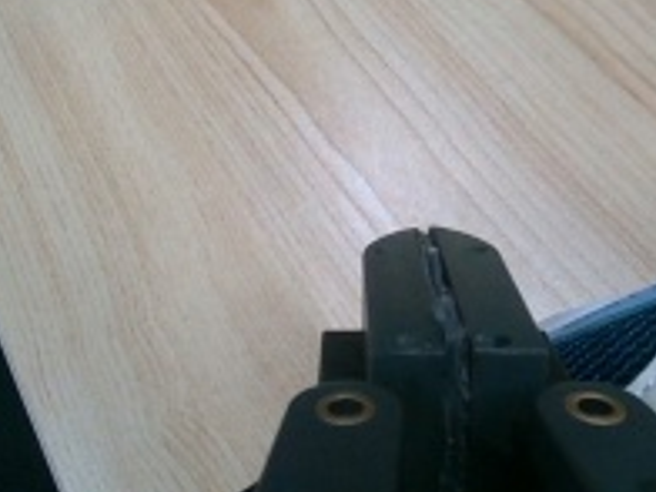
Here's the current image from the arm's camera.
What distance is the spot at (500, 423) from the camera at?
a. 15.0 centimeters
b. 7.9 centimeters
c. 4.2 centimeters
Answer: b.
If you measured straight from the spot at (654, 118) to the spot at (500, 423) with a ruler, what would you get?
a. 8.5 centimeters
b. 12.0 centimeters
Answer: b.
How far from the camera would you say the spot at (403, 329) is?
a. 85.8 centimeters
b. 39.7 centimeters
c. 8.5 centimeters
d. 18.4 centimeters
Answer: c.
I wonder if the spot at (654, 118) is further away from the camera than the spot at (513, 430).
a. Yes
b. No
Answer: a.
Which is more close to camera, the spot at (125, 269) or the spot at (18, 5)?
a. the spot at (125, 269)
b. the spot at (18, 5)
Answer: a.
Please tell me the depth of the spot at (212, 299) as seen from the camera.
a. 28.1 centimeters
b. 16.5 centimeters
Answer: b.
